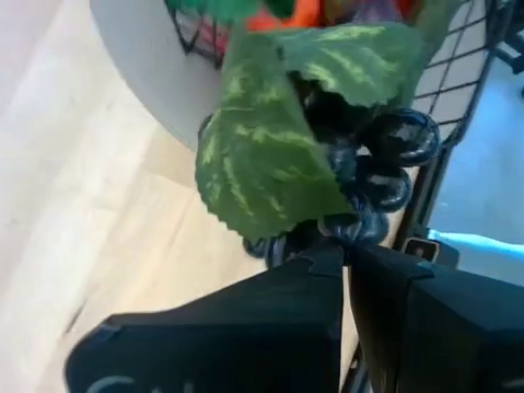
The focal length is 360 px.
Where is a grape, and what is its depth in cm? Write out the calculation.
Location: (399, 137)
Opposite edges: (363, 142), (439, 134)
Size in the image = sqrt((439 - 363)^2 + (142 - 134)^2) = 76 px
True size: about 2.5 cm
Depth = focal length * true size / size in the image = 360 * 2.5 / 76 = 11.8 cm
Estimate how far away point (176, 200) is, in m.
0.28
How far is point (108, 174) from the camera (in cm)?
26.3
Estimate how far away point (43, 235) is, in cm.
24.6
